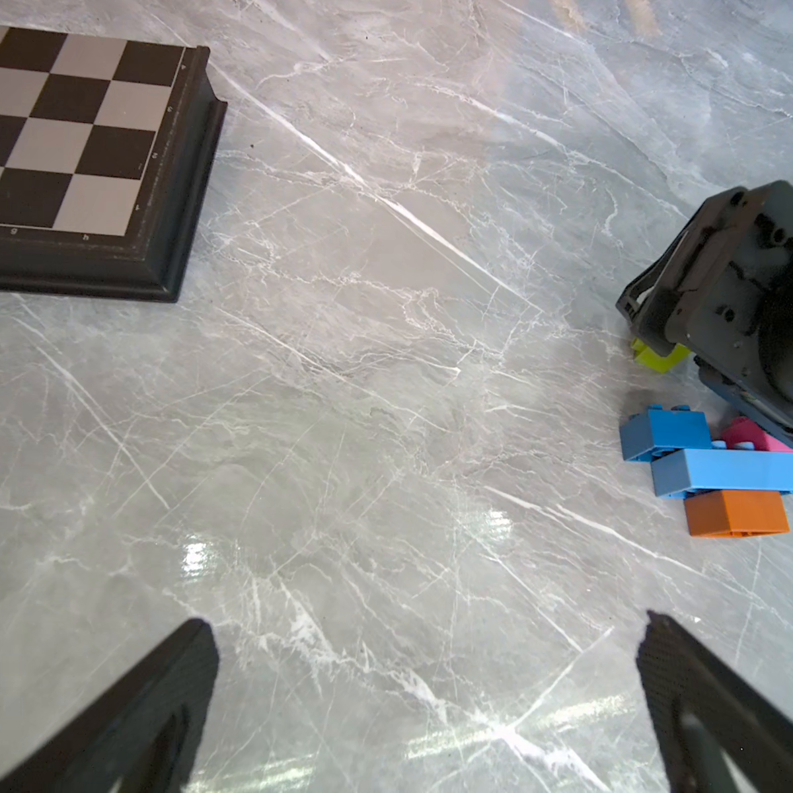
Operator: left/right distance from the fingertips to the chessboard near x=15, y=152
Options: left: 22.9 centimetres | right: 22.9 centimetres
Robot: left: 22.9 centimetres
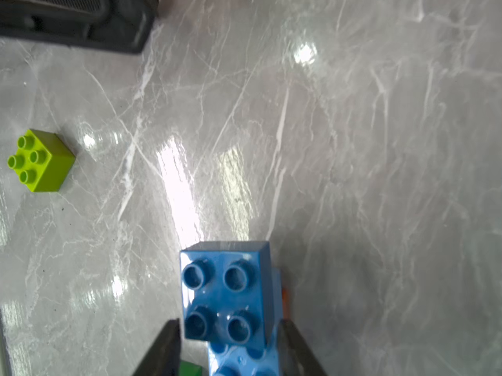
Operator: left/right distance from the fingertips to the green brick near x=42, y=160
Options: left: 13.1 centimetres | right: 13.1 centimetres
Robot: left: 13.1 centimetres
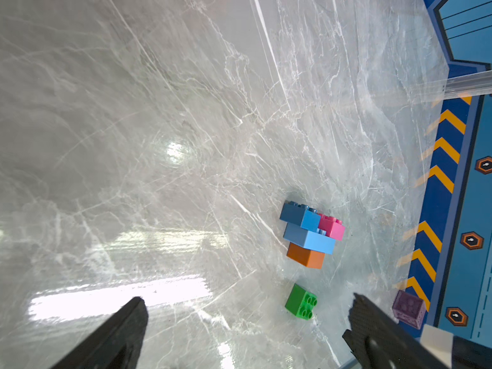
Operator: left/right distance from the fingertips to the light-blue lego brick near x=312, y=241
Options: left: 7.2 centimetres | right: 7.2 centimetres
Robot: right: 7.2 centimetres
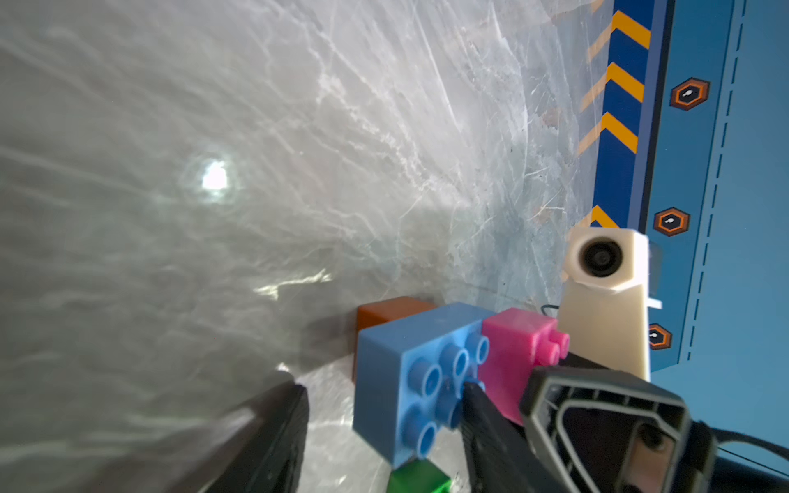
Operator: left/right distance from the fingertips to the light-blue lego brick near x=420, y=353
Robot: right: 1.0 centimetres
